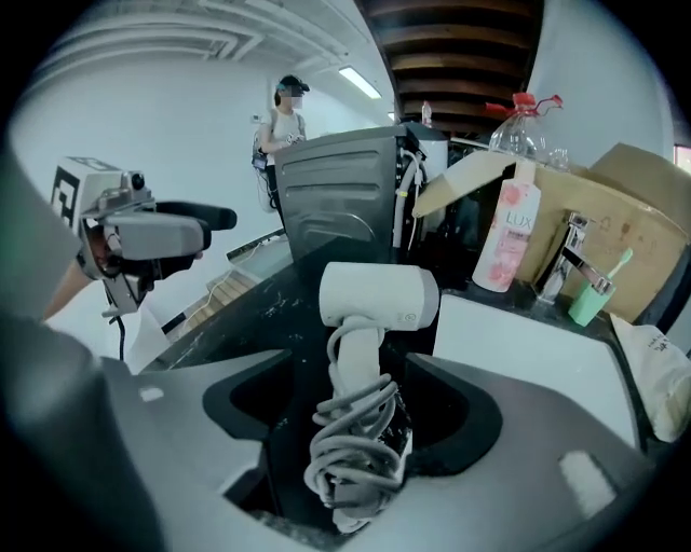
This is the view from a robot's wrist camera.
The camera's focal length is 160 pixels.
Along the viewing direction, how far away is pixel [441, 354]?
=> 6.2 inches
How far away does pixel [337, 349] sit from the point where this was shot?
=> 5.3 inches
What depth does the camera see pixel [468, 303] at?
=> 8.9 inches
